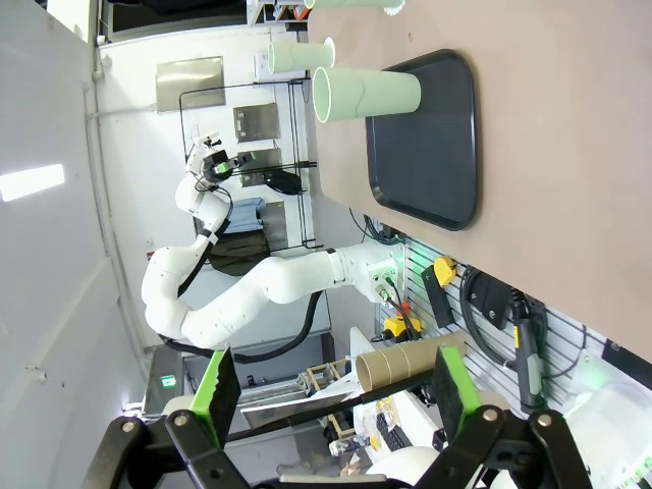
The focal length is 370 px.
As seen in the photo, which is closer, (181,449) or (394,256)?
(181,449)

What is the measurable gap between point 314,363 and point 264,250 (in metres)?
1.943

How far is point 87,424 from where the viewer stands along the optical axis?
2391mm

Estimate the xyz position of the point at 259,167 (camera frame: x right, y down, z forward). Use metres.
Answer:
(-0.805, -1.036, 4.202)

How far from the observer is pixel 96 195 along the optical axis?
11.934 ft

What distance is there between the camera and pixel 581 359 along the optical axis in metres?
0.465

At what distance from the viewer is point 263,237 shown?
4226 millimetres

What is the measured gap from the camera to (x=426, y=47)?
0.495 m

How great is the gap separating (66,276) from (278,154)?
2729mm

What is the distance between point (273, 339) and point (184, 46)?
3846mm

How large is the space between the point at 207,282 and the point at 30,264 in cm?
235.2

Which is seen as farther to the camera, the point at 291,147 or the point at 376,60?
the point at 291,147

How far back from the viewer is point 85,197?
3308 millimetres

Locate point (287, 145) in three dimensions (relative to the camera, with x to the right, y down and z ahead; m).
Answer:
(-0.482, -1.330, 4.288)

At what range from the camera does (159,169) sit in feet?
13.012

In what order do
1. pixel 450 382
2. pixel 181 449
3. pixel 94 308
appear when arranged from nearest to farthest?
pixel 181 449 → pixel 450 382 → pixel 94 308

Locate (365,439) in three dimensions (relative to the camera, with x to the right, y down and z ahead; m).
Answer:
(0.150, 0.740, 1.364)

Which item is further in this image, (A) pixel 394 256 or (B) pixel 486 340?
(A) pixel 394 256

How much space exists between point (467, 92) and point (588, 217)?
0.774 feet

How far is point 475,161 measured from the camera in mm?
447

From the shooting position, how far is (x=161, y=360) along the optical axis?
441.4cm

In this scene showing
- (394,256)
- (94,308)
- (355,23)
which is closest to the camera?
(355,23)

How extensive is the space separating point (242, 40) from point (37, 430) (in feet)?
14.322
